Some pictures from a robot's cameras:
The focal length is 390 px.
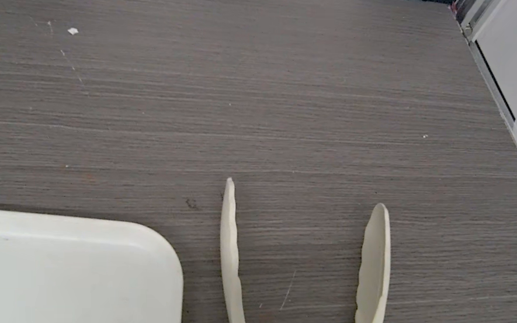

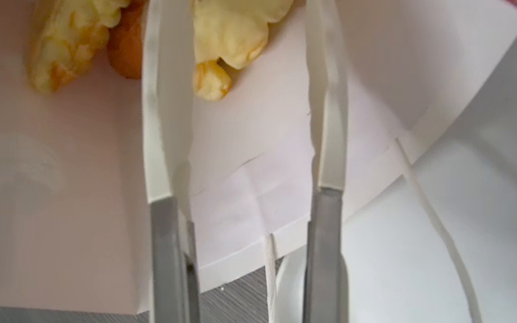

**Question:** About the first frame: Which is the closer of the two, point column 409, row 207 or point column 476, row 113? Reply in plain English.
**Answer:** The closer one is point column 409, row 207.

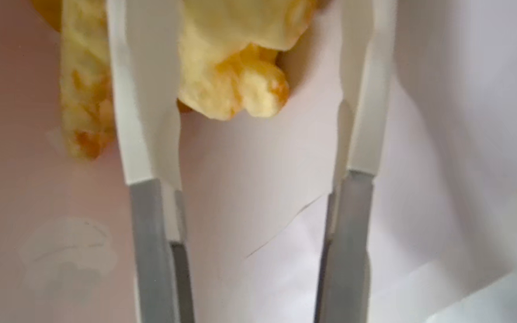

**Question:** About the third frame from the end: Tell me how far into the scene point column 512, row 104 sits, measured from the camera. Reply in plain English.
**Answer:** Looks like 46.5 cm.

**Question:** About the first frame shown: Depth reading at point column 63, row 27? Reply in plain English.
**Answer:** Looks like 33.6 cm.

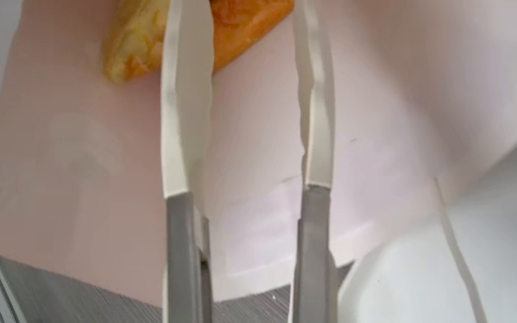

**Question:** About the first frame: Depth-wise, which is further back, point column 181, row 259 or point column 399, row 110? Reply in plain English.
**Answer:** Looks like point column 399, row 110.

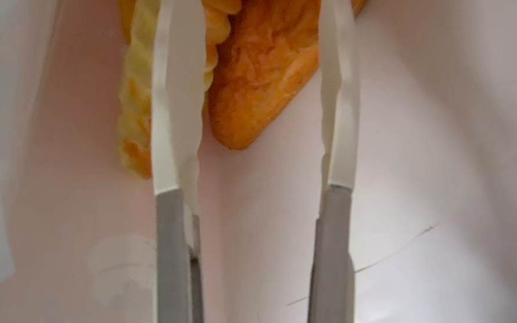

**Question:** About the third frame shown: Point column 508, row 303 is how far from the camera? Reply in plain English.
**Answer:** Its depth is about 10.1 cm.

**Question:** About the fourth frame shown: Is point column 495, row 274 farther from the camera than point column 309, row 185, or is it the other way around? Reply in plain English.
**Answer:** Point column 495, row 274 lies farther out.

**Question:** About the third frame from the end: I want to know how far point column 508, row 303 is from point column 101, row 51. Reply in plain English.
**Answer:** Close to 15.8 cm.

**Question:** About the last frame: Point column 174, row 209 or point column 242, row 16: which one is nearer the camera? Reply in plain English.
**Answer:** Point column 174, row 209.

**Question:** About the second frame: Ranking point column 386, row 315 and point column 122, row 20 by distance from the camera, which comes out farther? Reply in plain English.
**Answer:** Point column 122, row 20 is the farther one.

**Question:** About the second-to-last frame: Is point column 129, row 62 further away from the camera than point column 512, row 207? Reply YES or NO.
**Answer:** YES

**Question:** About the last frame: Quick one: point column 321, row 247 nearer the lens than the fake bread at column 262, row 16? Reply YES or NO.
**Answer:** YES

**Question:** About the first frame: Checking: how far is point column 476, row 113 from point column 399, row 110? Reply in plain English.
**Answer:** Roughly 8.2 cm.

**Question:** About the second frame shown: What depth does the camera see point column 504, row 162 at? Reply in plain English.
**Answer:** Approximately 14.6 cm.

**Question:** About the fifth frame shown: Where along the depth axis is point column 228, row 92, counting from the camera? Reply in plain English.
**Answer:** Roughly 19.7 cm from the viewpoint.

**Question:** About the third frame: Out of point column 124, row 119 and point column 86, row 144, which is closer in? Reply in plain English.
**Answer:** I'd say point column 124, row 119.

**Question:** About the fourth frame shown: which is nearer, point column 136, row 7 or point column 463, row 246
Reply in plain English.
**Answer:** That would be point column 463, row 246.

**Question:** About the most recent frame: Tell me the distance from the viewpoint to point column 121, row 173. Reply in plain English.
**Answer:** 19.3 cm or so.

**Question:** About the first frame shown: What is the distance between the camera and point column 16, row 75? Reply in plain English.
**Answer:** That's 29.7 cm.

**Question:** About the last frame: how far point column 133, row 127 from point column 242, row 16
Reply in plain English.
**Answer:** Somewhere around 6.8 cm.

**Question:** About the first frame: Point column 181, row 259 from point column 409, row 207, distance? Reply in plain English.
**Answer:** The distance is about 17.8 cm.

